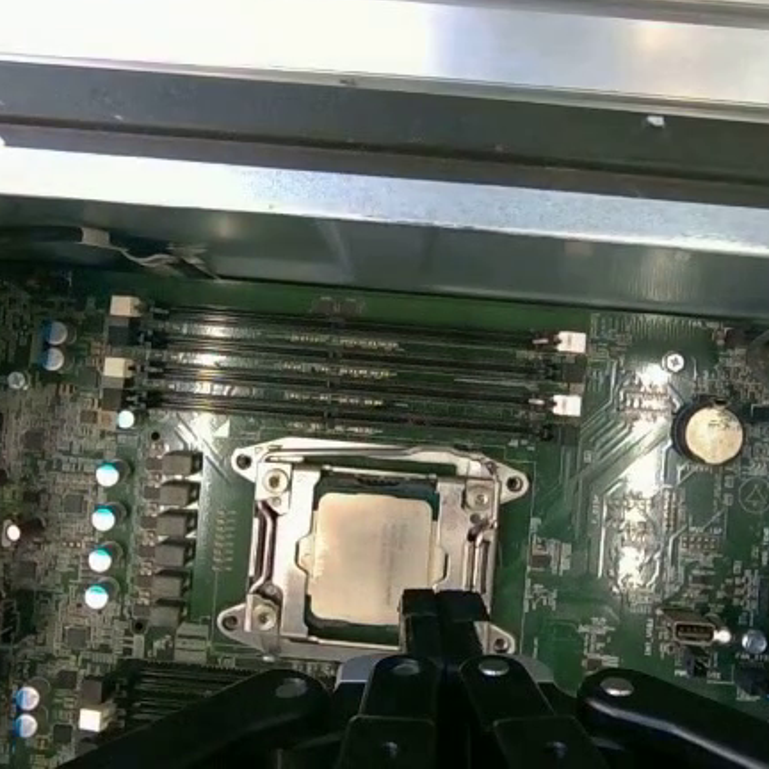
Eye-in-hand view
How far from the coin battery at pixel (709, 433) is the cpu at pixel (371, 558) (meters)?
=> 0.125
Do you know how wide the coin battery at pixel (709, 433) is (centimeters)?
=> 2.4
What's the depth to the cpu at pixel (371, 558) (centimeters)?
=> 24.1
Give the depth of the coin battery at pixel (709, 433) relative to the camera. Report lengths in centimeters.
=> 24.4
